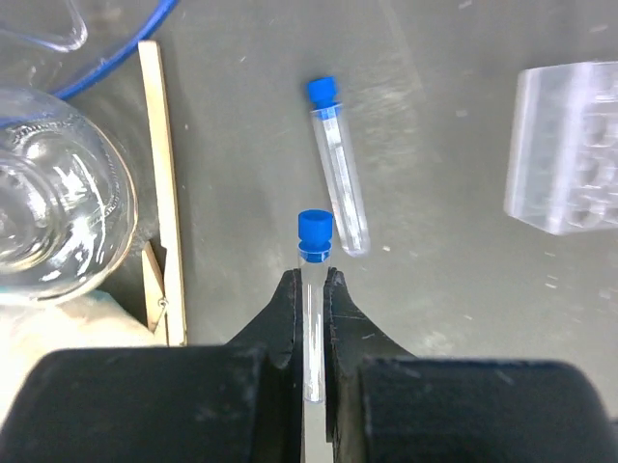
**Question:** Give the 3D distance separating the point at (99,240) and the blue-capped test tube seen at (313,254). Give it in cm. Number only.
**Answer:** 7.7

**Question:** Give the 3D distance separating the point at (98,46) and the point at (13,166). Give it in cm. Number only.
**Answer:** 6.9

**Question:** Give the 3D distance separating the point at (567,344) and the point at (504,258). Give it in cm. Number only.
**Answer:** 8.8

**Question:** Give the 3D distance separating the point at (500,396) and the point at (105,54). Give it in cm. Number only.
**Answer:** 18.3

